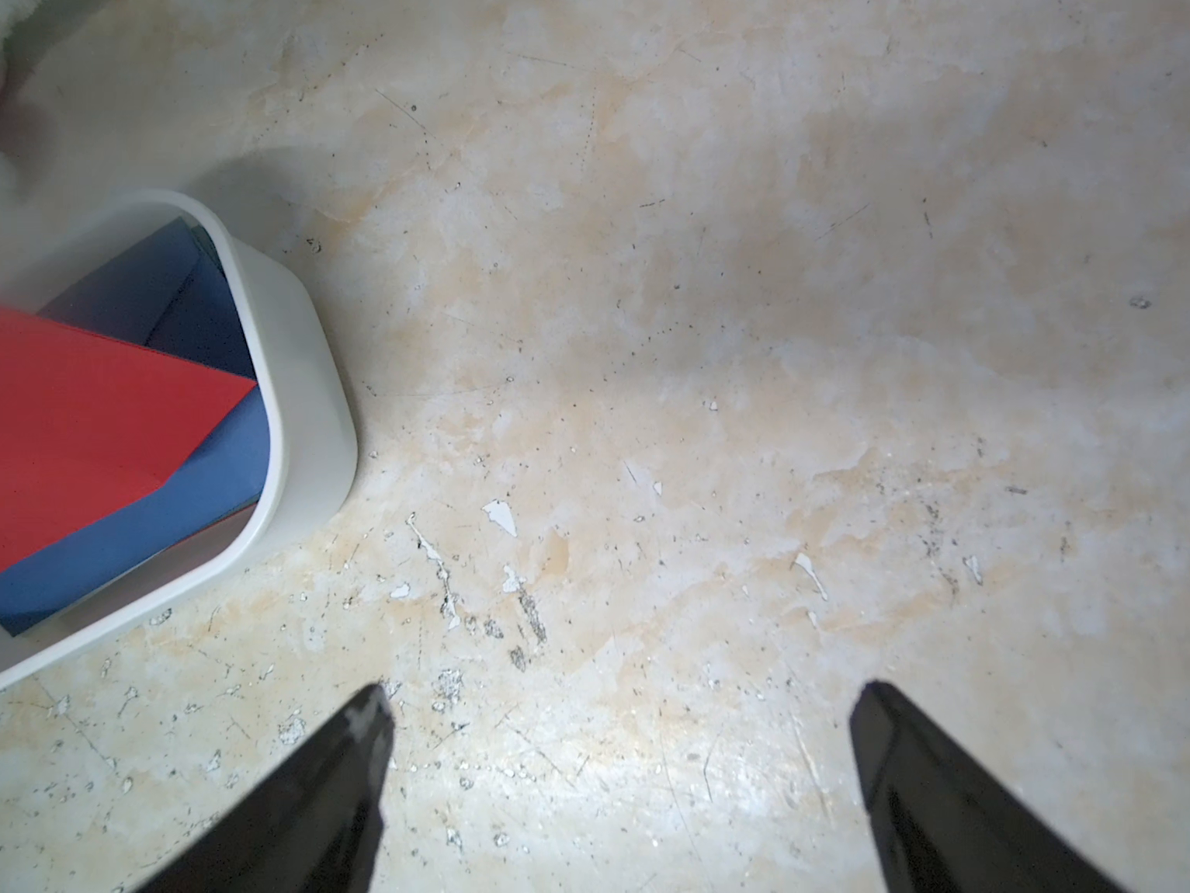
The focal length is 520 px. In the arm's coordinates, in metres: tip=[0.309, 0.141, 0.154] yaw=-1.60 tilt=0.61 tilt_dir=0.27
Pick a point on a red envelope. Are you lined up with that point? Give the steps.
Red envelope: pixel (16, 425)
Going straight down, the gripper lands at: (673, 576)
Gap right in the image ≈ -0.208 m
Gap up in the image ≈ 0.055 m
Image right, in the arm's axes = (cos(yaw), sin(yaw)) = (cos(-1.60), sin(-1.60)) = (-0.029, -1.000)
Image up, in the arm's axes = (-sin(yaw), cos(yaw)) = (1.000, -0.029)
Move = gap right × image right + gap up × image up = -0.208 × (-0.029, -1.000) + 0.055 × (1.000, -0.029) = (0.061, 0.206) m
Target = tip + move = (0.309, 0.141) + (0.061, 0.206) = (0.370, 0.347) m
Distance to move = √(0.061² + 0.206²) = 0.215 m
Lined up (within 0.02 m)? 0.215 ≥ 0.02, so no
